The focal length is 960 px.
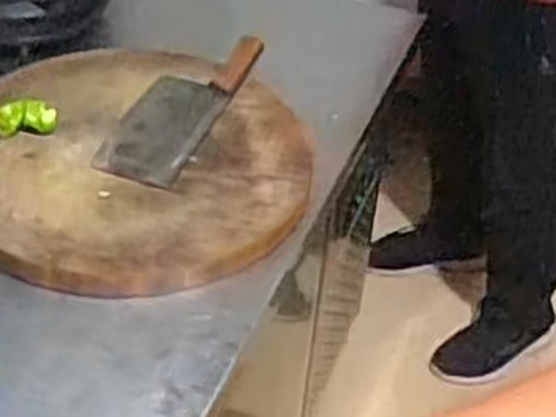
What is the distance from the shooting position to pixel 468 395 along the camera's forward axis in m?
2.09

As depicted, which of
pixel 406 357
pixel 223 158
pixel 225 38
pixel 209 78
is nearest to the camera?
pixel 223 158

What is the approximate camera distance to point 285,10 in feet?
4.93

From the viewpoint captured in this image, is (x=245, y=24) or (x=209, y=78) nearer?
(x=209, y=78)

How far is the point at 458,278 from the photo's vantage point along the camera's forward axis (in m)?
2.10

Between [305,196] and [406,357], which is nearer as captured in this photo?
[305,196]

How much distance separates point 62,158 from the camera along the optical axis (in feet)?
3.64

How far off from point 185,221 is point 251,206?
0.08 meters

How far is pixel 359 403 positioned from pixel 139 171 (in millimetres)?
1026

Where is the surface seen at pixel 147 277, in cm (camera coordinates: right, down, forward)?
(-13.2, 6.9, 97.7)

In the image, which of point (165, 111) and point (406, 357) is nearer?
point (165, 111)

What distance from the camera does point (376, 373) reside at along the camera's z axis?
77.36 inches

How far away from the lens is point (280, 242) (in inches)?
40.60

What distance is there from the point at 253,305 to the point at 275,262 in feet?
0.19

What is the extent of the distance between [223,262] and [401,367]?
1.06 meters

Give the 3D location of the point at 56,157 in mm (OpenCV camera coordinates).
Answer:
(-260, -59, 1109)

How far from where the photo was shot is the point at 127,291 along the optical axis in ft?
3.20

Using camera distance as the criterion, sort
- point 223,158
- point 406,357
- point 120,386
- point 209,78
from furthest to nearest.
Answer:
1. point 406,357
2. point 209,78
3. point 223,158
4. point 120,386

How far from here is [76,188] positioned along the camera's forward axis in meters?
1.07

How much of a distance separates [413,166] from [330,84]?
468mm

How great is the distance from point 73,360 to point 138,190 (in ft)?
0.73

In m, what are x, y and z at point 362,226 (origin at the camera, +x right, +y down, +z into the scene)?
(0.139, 0.028, 1.645)

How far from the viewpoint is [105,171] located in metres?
1.09
